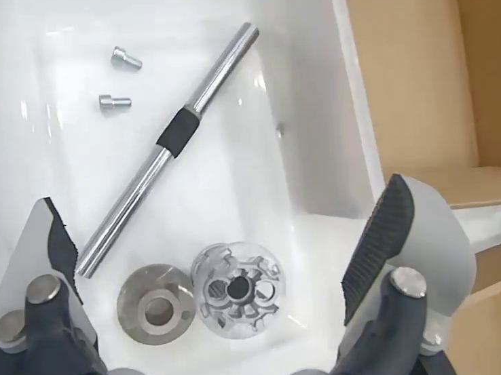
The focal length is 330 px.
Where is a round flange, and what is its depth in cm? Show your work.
Location: (155, 300)
Edge pixels: (148, 265), (162, 344)
Size in pixels = √((162 - 148)² + (344 - 265)²) = 80 px
Real size ≈ 5.5 cm
Distance = focal length · real size / size in pixels = 330 · 5.5 / 80 = 22.7 cm
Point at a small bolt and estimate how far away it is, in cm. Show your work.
Location: (119, 57)
Edge pixels: (111, 53), (142, 63)
Size in pixels = √((142 - 111)² + (63 - 53)²) = 33 px
Real size ≈ 2.3 cm
Distance = focal length · real size / size in pixels = 330 · 2.3 / 33 = 23.0 cm
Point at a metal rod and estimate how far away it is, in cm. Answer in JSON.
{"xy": [134, 194], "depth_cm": 23.8}
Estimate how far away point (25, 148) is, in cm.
22.2
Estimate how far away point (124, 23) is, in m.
0.249
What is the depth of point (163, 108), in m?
0.252
